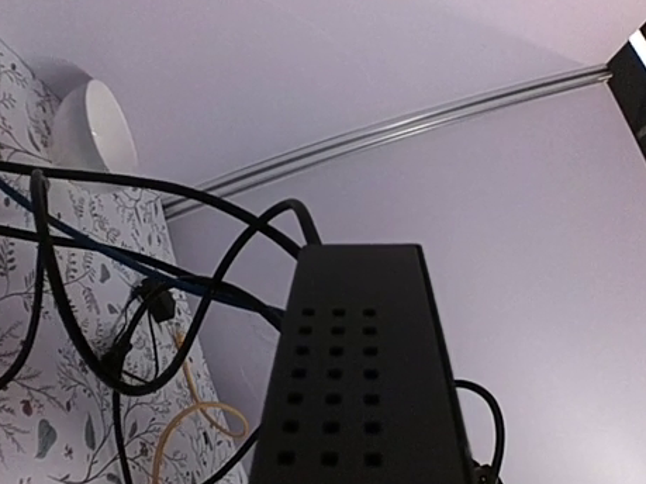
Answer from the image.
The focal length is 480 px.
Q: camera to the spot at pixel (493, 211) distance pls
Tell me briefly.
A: The spot at pixel (493, 211) sits about 832 mm away.
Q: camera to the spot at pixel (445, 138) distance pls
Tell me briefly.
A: The spot at pixel (445, 138) sits about 866 mm away.
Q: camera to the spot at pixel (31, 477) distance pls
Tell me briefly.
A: The spot at pixel (31, 477) sits about 240 mm away.
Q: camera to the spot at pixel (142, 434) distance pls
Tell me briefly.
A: The spot at pixel (142, 434) sits about 422 mm away.
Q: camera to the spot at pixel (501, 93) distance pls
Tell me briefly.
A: The spot at pixel (501, 93) sits about 853 mm away.
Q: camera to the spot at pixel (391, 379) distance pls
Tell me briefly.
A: The spot at pixel (391, 379) sits about 71 mm away.
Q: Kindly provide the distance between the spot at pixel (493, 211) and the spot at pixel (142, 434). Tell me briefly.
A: Around 681 mm.
